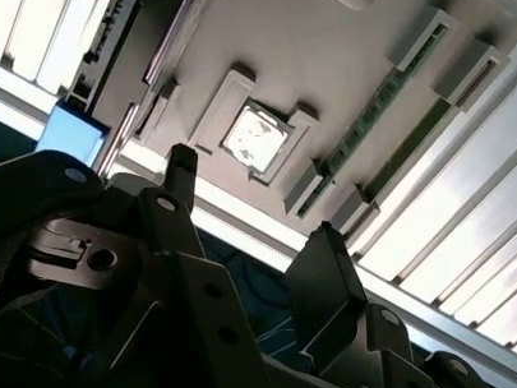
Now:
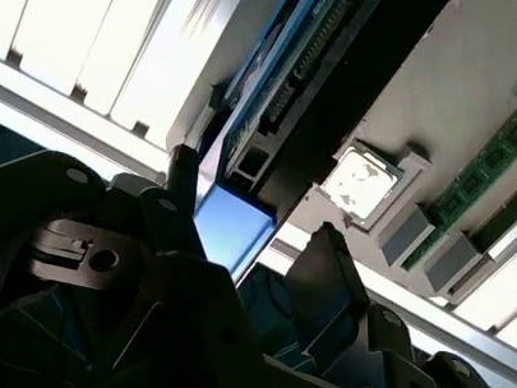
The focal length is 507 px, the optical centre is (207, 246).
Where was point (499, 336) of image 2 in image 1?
[403, 286]
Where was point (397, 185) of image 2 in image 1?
[288, 140]
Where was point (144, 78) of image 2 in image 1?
[64, 46]
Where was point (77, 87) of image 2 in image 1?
[5, 54]
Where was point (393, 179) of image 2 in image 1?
[284, 134]
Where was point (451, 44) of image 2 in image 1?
[325, 12]
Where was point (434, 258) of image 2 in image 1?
[332, 210]
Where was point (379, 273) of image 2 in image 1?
[288, 226]
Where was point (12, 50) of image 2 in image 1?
out of view
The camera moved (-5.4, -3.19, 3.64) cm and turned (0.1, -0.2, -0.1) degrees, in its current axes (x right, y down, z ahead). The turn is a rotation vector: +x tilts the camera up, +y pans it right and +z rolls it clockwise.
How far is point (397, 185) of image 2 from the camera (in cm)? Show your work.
Same point in image 1: (288, 140)
Lens distortion: small
Without the rotation = (288, 140) rotated by (-0.1, 0.2, 0.1) degrees = (290, 141)
Disparity in x = 290 - 397 = -107 px
Pixels from centre = 290 - 207 = 83 px
Depth = (focal length × move right - pixels from centre × move ahead) / disparity = (507 × (-5.4) - 83 × 3.64) / (-107) = (-2737.8 - 302.12) / (-107) = -3039.92 / (-107) = 28.4 cm
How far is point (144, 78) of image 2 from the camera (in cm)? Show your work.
Same point in image 1: (64, 46)
Lens distortion: small
Without the rotation = (64, 46) rotated by (-0.1, 0.2, 0.1) degrees = (66, 47)
Disparity in x = 66 - 144 = -78 px
Pixels from centre = 66 - 207 = -141 px
Depth = (focal length × move right - pixels from centre × move ahead) / disparity = (507 × (-5.4) - (-141) × 3.64) / (-78) = (-2737.8 - (-513.24)) / (-78) = -2224.56 / (-78) = 28.5 cm
